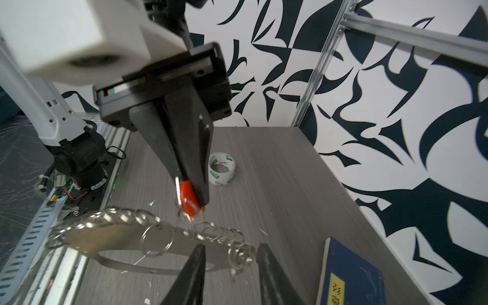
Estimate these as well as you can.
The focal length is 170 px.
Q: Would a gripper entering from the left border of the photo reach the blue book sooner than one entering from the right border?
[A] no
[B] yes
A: A
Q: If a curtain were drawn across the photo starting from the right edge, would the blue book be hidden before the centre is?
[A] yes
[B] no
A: A
